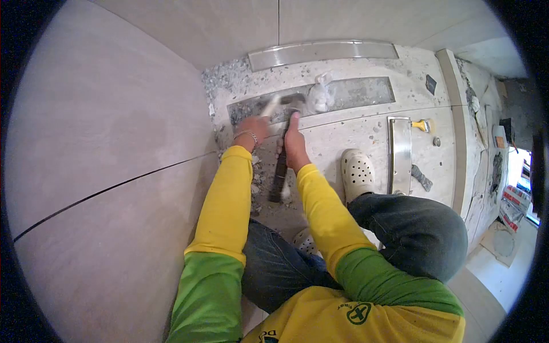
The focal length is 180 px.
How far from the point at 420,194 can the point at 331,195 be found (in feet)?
1.858

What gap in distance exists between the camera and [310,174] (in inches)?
15.61

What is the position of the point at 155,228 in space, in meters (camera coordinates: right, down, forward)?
(-0.173, 0.079, 0.201)

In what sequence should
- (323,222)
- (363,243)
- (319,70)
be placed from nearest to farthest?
(363,243)
(323,222)
(319,70)

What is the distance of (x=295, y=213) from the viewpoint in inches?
23.73

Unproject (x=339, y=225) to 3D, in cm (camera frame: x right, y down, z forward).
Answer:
(12.7, 10.5, 32.6)

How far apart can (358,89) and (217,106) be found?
1.638ft

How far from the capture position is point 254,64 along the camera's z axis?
49.3cm

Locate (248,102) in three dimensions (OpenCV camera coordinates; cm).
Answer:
(-9.3, -23.8, 56.1)

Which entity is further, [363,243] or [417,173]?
[417,173]

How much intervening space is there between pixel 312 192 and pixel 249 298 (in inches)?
10.18

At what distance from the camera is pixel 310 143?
1.840 feet

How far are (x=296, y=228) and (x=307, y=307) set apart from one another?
401mm

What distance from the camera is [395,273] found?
180 mm

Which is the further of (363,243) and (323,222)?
(323,222)

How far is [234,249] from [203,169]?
23.1cm

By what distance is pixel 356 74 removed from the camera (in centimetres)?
50.4

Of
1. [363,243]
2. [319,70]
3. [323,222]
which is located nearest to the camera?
[363,243]

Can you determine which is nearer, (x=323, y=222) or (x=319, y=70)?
(x=323, y=222)

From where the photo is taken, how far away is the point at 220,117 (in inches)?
21.34

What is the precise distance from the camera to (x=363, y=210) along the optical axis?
1.333 feet

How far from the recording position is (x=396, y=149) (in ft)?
1.688

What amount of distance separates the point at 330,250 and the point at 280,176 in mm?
242
